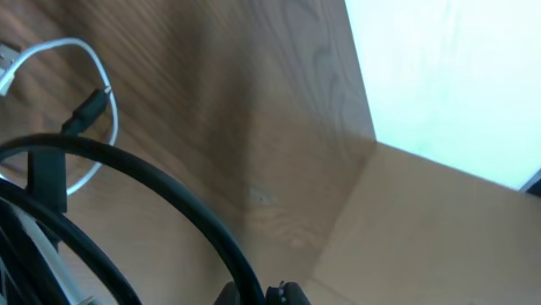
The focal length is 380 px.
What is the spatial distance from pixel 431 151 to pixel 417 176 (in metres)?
0.081

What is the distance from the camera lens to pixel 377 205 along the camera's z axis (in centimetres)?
99.3

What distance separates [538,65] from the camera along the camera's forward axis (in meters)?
0.494

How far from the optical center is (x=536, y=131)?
0.634 meters

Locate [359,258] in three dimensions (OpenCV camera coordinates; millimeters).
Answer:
(230, 274, 966)

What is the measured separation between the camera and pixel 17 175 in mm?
241

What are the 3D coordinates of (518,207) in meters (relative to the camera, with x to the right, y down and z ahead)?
(0.581, 0.128, 0.882)

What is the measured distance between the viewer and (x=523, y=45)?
1.556 ft

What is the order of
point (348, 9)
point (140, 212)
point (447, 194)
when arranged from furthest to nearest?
point (447, 194)
point (348, 9)
point (140, 212)

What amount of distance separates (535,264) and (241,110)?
2.618 ft

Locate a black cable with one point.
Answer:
[181, 207]

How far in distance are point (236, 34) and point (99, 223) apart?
21.8cm

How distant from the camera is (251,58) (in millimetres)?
413

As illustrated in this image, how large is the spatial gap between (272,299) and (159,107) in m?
0.268

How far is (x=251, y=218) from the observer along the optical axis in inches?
22.17

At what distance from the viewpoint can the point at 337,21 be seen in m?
0.559

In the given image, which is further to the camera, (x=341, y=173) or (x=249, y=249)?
(x=341, y=173)

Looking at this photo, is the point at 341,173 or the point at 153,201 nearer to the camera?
the point at 153,201
